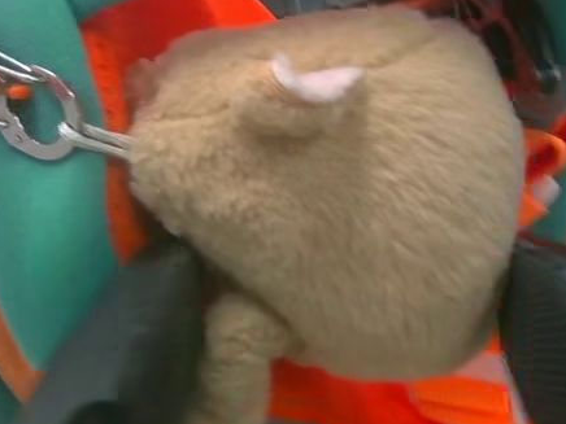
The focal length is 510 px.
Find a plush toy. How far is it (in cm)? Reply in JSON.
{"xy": [334, 153], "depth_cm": 7.6}
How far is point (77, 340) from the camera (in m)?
0.07
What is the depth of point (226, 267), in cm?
8.1
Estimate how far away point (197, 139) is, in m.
0.08
